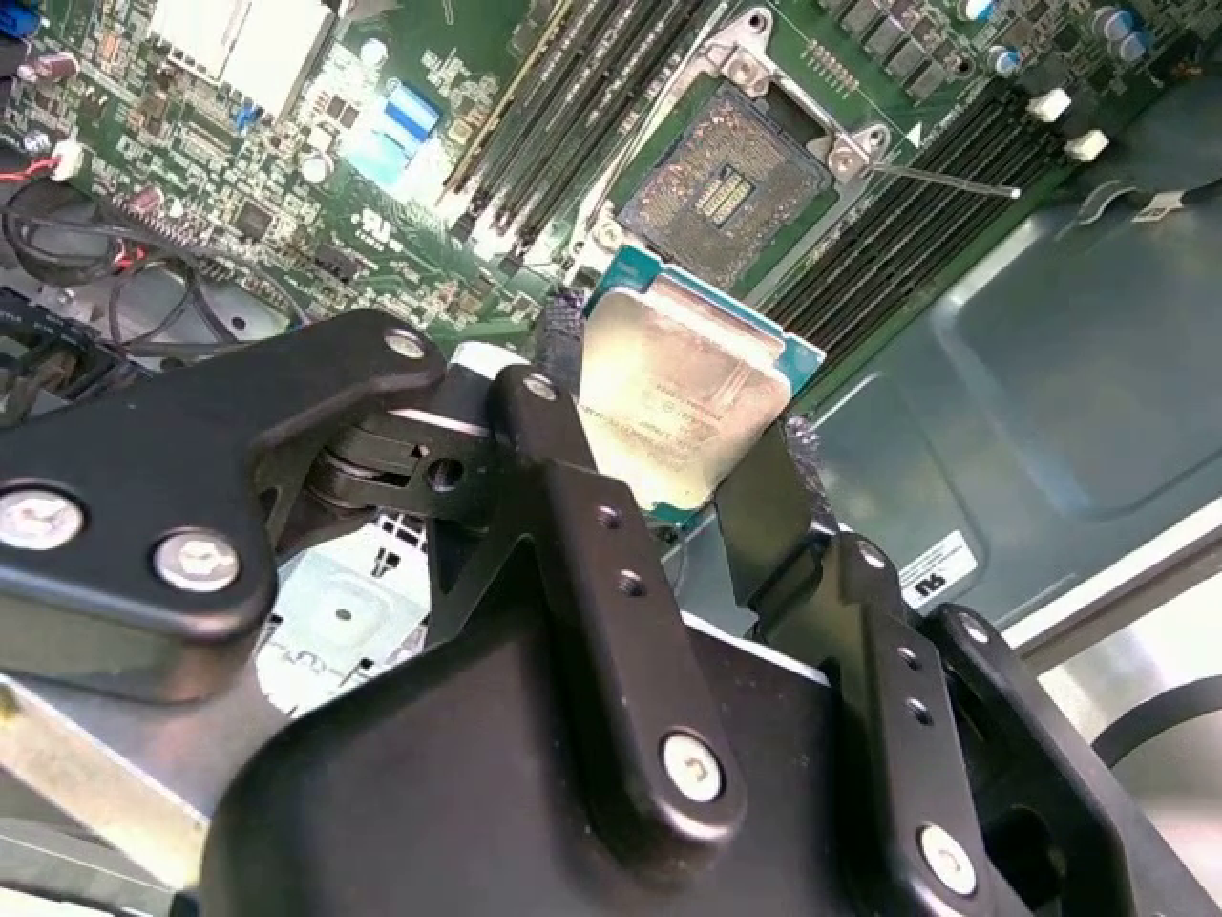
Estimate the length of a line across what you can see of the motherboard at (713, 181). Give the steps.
Physical size ≈ 35.5 cm
Edges: (71, 181), (1064, 181)
Size in the image = 1064 - 71 = 993 px
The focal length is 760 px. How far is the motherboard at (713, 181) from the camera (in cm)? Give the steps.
Distance = focal length × physical size / size in the image = 760 × 35.5 / 993 = 27.2 cm
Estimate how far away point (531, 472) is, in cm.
9.2
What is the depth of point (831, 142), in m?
0.256
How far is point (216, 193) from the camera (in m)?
0.274
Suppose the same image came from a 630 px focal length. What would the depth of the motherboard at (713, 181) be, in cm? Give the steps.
Distance = focal length × physical size / size in the image = 630 × 35.5 / 993 = 22.5 cm
